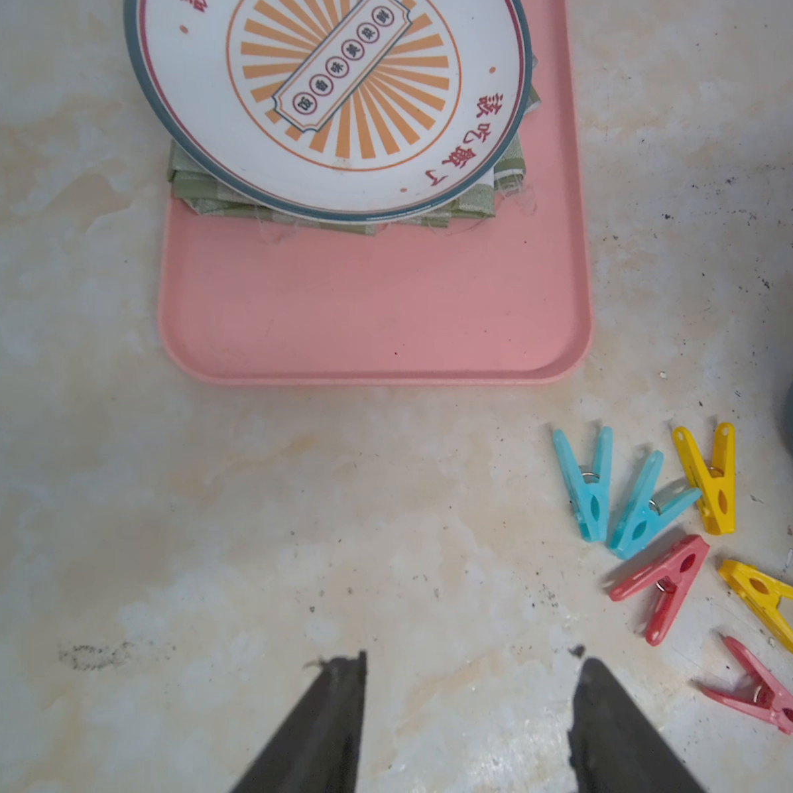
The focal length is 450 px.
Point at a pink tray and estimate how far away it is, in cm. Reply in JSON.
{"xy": [284, 305], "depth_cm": 23.1}
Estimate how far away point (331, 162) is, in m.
0.231
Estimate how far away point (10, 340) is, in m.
0.215
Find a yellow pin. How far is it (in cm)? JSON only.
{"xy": [762, 589], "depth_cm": 22.6}
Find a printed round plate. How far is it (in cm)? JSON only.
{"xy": [346, 106], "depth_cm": 23.6}
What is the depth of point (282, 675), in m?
0.202
